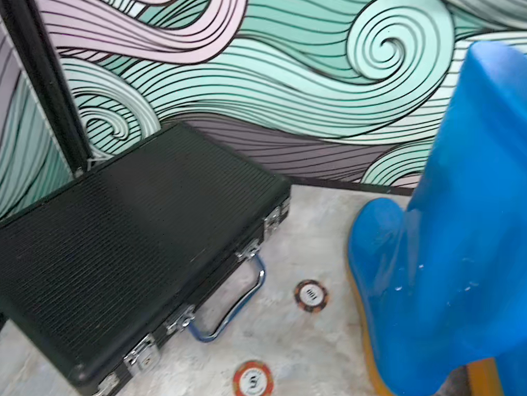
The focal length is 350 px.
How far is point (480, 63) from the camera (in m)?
0.217
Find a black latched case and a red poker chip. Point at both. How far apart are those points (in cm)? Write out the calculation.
Black latched case: at (99, 267), depth ≈ 33.8 cm
Red poker chip: at (252, 378), depth ≈ 34.6 cm
Difference in the image plane ≈ 17.9 cm
Depth difference = 34.6 - 33.8 = 0.8 cm
Straight-line distance = √(difference in the image plane² + depth difference²) = √(17.9² + 0.8²) = 17.9 cm
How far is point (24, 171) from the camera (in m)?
0.431
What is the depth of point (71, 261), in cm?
34.0
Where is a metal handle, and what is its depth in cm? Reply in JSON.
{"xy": [245, 297], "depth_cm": 39.5}
